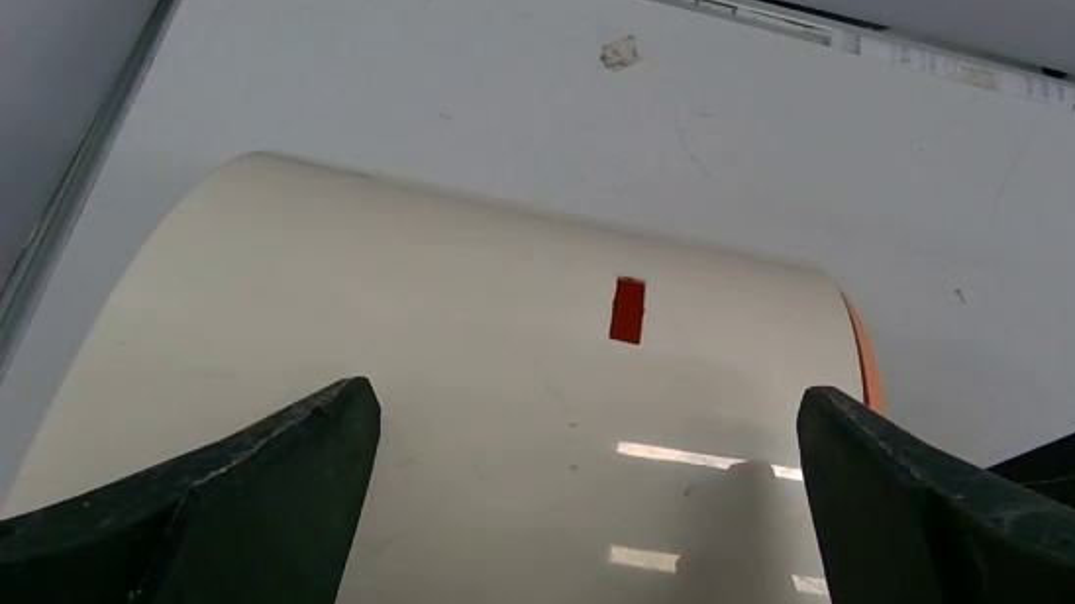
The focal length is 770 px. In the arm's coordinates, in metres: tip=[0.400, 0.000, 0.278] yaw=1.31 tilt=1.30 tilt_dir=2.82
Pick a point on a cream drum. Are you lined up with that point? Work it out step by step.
Cream drum: pixel (489, 465)
Where the gripper would land if lowered straight down: (574, 419)
Gap right in the image ≈ -0.017 m
Gap up in the image ≈ -0.010 m
Image right, in the arm's axes = (cos(yaw), sin(yaw)) = (cos(1.31), sin(1.31)) = (0.258, 0.966)
Image up, in the arm's axes = (-sin(yaw), cos(yaw)) = (-0.966, 0.258)
Move = gap right × image right + gap up × image up = -0.017 × (0.258, 0.966) + (-0.010) × (-0.966, 0.258) = (0.005, -0.019) m
Goal = tip + move = (0.400, 0.000) + (0.005, -0.019) = (0.405, -0.019) m
Length of the move = √(0.005² + (-0.019)²) = 0.01965 m
Lined up (within 0.02 m)? 0.01965 < 0.02, so yes
